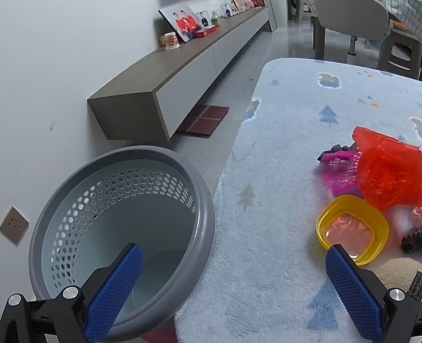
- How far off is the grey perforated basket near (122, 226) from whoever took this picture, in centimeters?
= 39.6
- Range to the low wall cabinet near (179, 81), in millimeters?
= 788
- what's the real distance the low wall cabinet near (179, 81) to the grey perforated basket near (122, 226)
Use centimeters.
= 58.3
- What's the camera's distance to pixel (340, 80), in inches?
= 16.9
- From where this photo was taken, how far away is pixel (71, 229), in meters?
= 0.315
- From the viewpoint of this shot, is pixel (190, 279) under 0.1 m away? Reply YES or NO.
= NO
